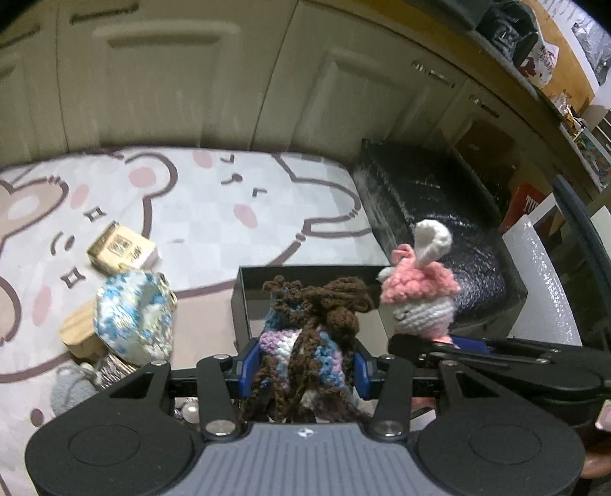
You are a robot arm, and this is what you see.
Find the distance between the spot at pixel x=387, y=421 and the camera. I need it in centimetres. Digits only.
6.3
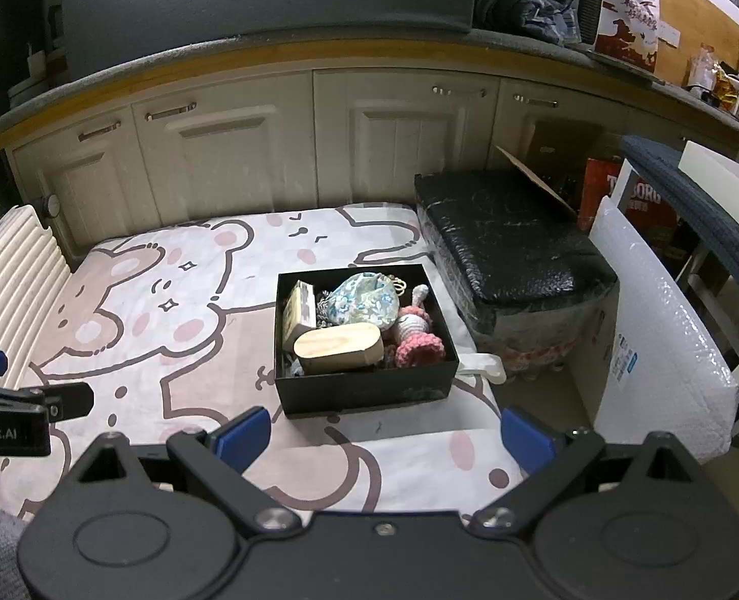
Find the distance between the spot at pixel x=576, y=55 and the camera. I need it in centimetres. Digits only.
54.6
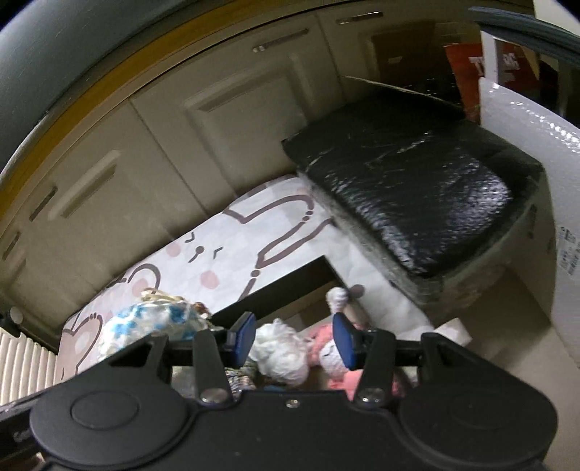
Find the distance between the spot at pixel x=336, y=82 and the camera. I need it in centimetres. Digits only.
44.2
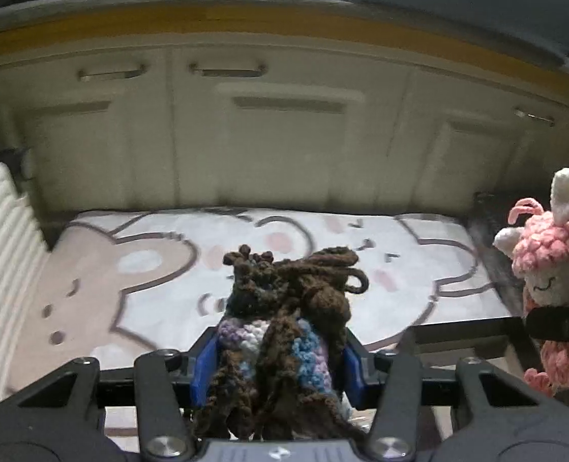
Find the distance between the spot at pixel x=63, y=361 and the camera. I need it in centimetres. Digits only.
41.5
